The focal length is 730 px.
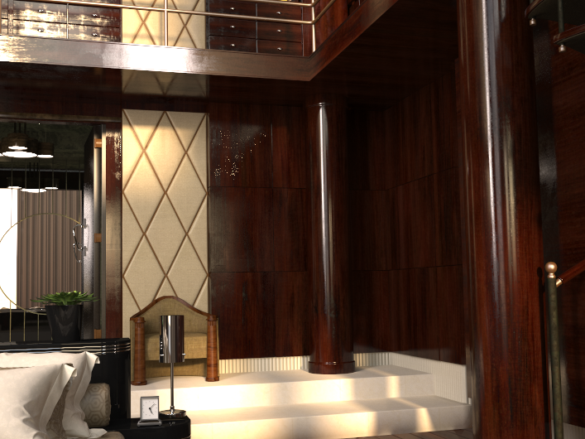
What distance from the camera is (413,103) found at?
5139mm

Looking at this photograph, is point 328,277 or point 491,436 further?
point 328,277

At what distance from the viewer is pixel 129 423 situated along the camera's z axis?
2.72 m

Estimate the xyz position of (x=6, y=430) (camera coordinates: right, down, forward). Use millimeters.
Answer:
(-792, 582, 2017)

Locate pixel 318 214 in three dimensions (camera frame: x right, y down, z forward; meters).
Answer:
(0.18, -0.03, 5.06)

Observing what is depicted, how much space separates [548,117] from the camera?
317 centimetres

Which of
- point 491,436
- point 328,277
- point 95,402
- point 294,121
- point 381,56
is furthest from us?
point 294,121

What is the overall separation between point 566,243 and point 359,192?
2581 millimetres

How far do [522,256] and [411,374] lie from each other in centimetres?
210

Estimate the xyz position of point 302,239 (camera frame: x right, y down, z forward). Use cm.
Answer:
(7, 15, 536)

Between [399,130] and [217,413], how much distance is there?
242 cm

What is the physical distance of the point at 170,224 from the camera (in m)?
5.19

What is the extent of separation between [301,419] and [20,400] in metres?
2.25

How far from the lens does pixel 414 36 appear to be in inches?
157

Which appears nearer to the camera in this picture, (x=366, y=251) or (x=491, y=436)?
(x=491, y=436)

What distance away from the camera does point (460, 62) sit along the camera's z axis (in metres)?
3.13

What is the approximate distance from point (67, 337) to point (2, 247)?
164 inches

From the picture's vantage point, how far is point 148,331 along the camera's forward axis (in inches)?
192

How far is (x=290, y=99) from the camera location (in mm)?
5259

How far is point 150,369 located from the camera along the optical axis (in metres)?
4.93

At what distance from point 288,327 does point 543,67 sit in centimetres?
275

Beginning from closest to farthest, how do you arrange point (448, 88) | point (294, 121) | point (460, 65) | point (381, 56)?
point (460, 65) → point (381, 56) → point (448, 88) → point (294, 121)

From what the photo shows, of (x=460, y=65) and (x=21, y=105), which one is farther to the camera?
(x=21, y=105)
